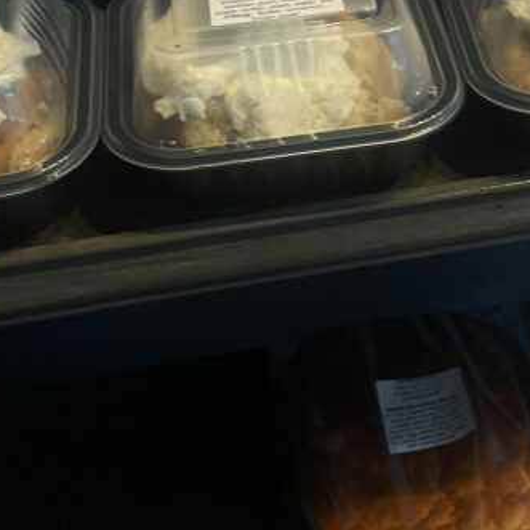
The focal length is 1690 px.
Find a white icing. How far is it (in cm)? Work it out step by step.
Location: (253, 82)
Edges: (138, 72), (361, 95)
Span in the image = √((361 - 138)² + (95 - 72)²) = 224 px
Real span ≈ 9.1 cm
Depth = focal length × real span / span in the image = 1690 × 9.1 / 224 = 68.7 cm
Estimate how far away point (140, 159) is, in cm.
67.8
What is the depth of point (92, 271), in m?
0.673
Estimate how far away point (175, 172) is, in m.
0.673
